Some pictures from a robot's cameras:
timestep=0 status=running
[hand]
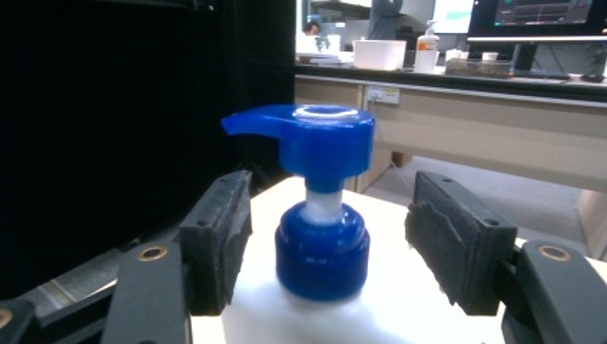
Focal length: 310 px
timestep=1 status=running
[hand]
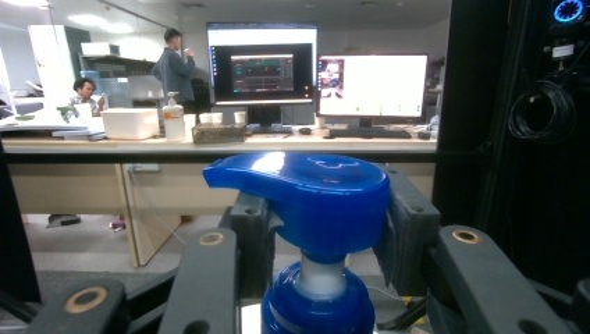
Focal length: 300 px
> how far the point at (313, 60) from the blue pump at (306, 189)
about 183.7 cm
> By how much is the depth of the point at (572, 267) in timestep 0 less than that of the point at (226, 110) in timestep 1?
187.4 cm
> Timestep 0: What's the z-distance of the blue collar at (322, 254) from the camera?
about 10.9 cm
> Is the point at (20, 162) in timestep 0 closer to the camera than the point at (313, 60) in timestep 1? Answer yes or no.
yes
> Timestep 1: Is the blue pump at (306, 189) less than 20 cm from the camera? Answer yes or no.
yes
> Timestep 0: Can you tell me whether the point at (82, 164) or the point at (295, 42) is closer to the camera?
the point at (82, 164)
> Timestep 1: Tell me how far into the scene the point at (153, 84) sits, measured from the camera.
about 477.9 cm
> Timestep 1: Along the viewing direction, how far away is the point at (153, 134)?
about 162.6 cm
